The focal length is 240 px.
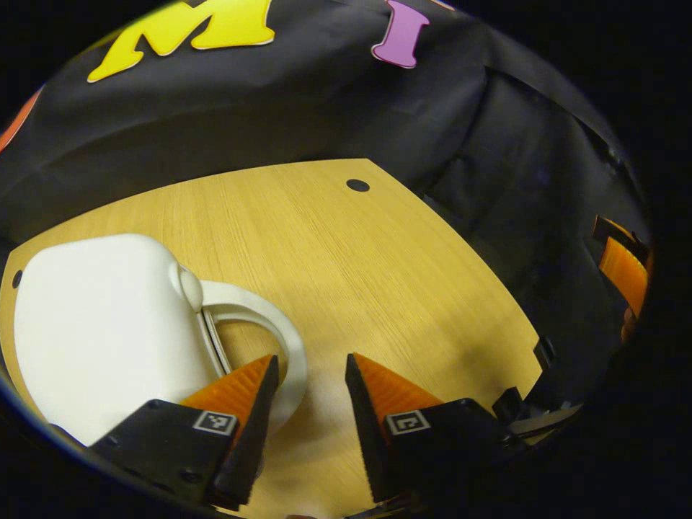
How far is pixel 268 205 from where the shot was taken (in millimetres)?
442

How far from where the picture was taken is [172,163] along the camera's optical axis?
13.59 inches

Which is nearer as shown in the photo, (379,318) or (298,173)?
(379,318)

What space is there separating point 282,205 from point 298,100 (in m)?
0.277

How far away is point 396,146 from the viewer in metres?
0.594

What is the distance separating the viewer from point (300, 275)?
0.360 metres

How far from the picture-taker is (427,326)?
0.357m

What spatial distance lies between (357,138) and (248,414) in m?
0.633

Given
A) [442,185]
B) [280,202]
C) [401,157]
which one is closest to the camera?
[280,202]

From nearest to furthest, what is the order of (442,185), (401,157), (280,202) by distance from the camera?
(280,202) < (401,157) < (442,185)

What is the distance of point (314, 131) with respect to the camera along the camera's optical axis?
0.461 meters

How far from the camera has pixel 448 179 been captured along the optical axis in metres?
0.772

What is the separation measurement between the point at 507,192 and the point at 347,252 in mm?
790

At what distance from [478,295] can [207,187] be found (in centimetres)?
66.3

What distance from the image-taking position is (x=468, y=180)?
0.714 meters

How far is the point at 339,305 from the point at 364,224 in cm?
21.4

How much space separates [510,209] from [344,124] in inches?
31.20

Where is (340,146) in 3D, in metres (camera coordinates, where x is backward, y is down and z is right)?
(-0.531, -0.335, -0.006)

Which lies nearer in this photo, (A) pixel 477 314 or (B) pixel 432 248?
(A) pixel 477 314

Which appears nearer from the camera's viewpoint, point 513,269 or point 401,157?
point 401,157

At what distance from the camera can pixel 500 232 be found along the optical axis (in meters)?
0.859

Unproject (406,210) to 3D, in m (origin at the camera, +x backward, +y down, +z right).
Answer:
(-0.549, -0.140, 0.154)

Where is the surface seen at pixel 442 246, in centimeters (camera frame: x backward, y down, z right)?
(-50.0, -3.5, 22.8)
